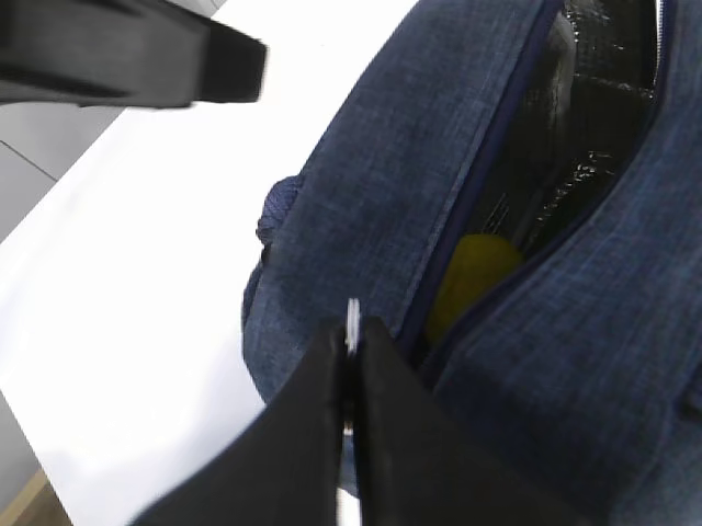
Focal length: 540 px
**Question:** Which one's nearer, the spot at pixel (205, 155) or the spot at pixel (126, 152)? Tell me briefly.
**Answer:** The spot at pixel (205, 155).

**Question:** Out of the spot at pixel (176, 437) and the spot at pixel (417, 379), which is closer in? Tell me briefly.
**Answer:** That's the spot at pixel (417, 379).

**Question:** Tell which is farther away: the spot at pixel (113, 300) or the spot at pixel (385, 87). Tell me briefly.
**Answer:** The spot at pixel (113, 300), I'd say.

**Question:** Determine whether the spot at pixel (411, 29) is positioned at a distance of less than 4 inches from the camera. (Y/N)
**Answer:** N

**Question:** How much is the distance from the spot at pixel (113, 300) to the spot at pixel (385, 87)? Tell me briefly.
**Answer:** Around 18.3 inches, point to point.

